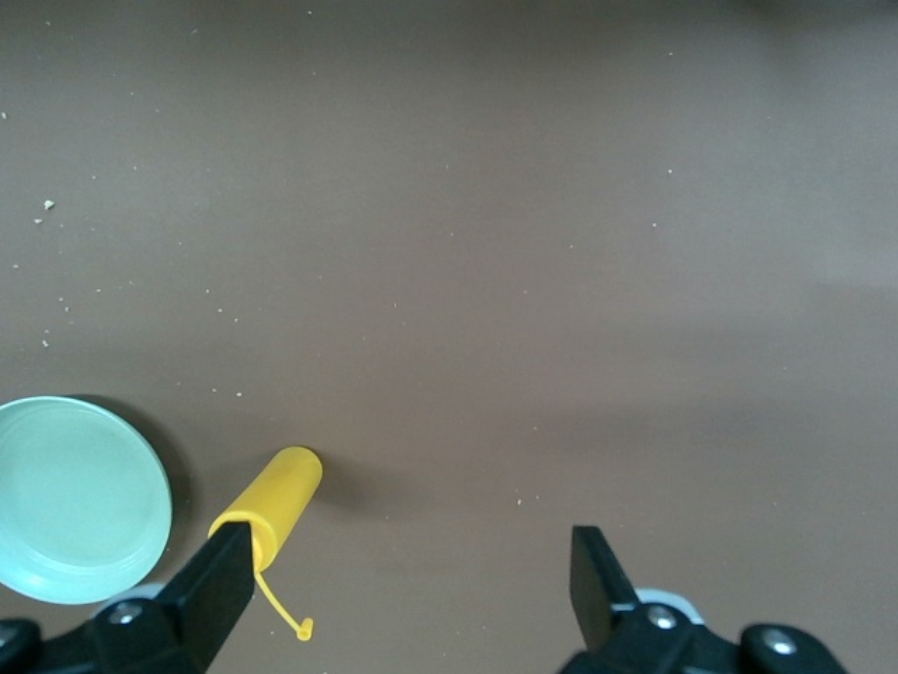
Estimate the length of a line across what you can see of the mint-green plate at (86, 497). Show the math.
Real size: about 18.9 cm
Edges: (85, 403), (85, 603)
Size in pixels = 603 - 403 = 200 px
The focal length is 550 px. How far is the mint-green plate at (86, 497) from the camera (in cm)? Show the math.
Distance from the camera = focal length * real size / size in pixels = 550 * 18.9 / 200 = 52.0 cm
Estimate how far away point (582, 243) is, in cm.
46.5
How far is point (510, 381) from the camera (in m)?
0.48
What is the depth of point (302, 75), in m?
0.45
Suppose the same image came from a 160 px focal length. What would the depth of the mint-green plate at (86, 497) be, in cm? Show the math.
Distance from the camera = focal length * real size / size in pixels = 160 * 18.9 / 200 = 15.1 cm
